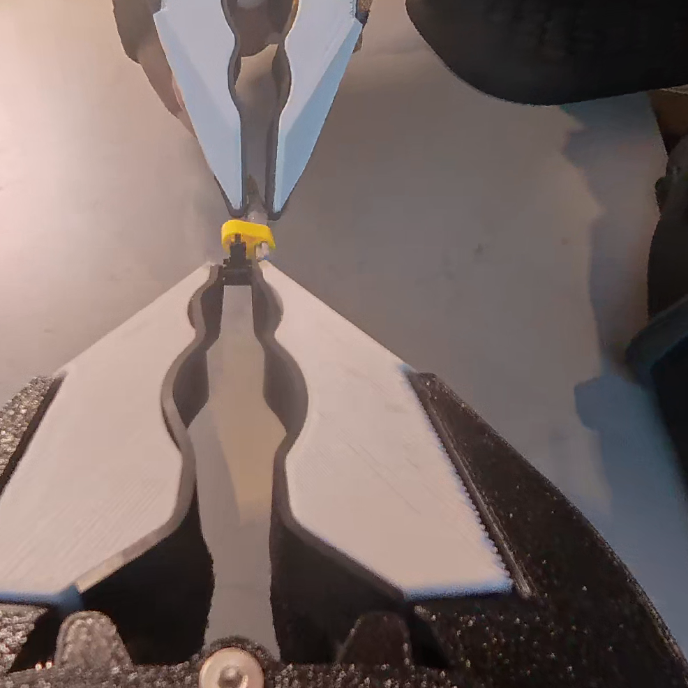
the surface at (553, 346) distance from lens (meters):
0.242
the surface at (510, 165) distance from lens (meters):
0.294
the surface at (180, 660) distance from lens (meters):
0.153
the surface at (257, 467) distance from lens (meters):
0.186
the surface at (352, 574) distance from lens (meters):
0.069
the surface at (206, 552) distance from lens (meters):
0.166
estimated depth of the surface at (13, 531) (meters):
0.065
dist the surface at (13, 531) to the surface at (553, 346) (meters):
0.216
